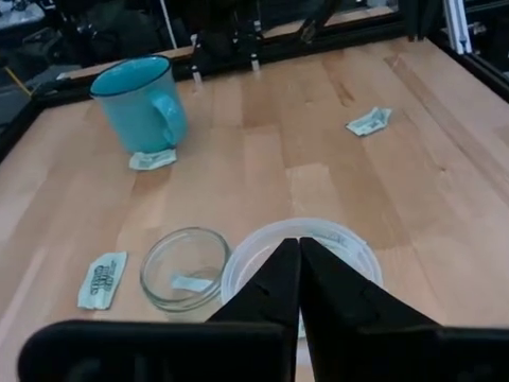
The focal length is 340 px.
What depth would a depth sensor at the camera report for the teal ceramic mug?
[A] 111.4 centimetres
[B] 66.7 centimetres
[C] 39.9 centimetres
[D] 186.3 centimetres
C
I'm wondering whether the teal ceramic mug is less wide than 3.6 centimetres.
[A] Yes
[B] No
B
